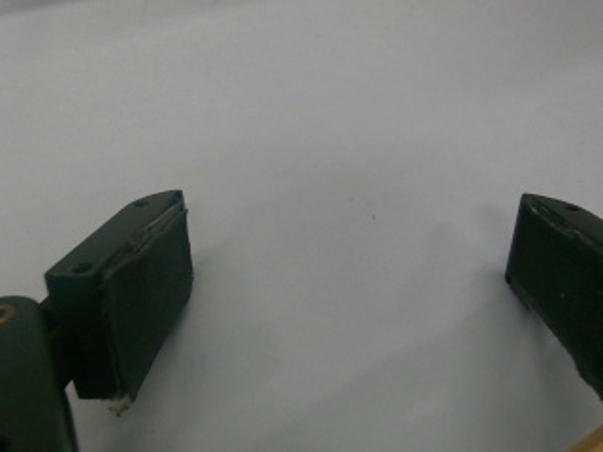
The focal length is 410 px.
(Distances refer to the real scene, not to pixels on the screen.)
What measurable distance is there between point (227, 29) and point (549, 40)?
0.132 metres

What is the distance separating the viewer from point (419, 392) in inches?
3.44

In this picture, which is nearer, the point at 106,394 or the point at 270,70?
the point at 106,394

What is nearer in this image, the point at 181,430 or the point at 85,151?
the point at 181,430

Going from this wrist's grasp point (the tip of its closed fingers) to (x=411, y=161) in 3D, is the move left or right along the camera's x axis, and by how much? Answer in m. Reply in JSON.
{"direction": "right", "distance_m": 0.023}

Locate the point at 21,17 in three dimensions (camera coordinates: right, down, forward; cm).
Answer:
(-11.6, -8.7, 17.6)

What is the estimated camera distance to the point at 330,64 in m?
0.153

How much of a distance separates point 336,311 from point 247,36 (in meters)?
0.121

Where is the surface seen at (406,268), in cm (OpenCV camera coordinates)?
(2.7, 1.1, 10.4)

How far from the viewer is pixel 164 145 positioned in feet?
0.432

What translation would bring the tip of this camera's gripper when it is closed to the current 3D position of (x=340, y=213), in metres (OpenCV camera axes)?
(0.000, 0.001, 0.007)

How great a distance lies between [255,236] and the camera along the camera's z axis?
11.2 centimetres

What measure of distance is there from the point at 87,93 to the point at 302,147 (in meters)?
0.081

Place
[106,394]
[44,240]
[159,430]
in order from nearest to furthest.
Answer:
[106,394] < [159,430] < [44,240]

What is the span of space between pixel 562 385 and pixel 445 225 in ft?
0.153

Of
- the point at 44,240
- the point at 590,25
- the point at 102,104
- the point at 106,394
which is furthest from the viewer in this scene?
the point at 590,25

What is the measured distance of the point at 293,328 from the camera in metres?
0.097

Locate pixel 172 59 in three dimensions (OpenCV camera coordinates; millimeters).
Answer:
(-49, -63, 158)

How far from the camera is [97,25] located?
0.172 m

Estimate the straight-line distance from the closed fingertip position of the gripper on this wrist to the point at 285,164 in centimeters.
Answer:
2.8

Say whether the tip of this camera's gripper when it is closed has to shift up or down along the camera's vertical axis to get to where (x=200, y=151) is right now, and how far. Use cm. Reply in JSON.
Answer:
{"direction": "up", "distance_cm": 1.9}

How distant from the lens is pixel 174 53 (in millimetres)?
160

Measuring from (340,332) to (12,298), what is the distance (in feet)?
0.208

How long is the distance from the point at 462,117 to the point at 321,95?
0.049 m

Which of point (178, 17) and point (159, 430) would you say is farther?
point (178, 17)

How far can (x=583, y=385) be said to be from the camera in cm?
8.7

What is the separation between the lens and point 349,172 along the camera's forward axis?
12.3 centimetres
